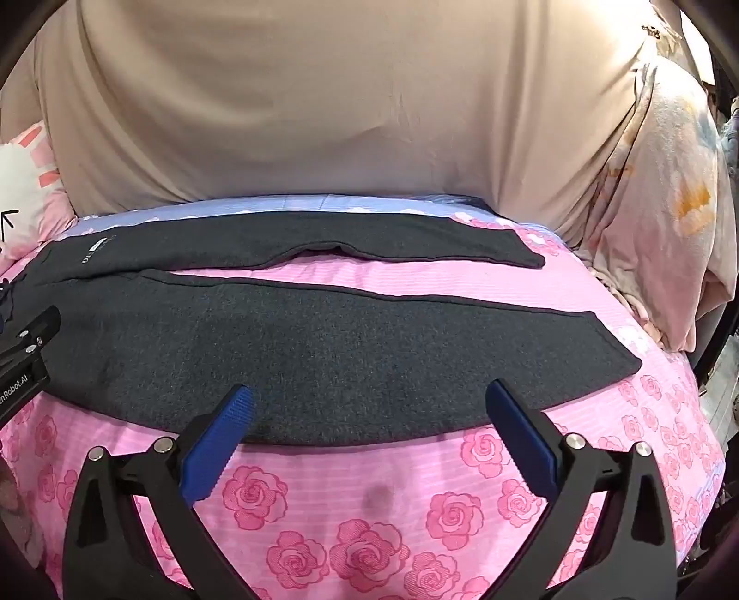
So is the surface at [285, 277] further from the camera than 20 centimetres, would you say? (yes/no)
yes
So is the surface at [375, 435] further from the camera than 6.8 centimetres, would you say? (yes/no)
yes
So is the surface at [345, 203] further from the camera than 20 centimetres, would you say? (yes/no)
yes
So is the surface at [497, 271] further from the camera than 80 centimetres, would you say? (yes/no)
no
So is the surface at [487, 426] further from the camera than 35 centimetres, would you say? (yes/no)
no
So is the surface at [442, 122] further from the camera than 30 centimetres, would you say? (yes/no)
yes
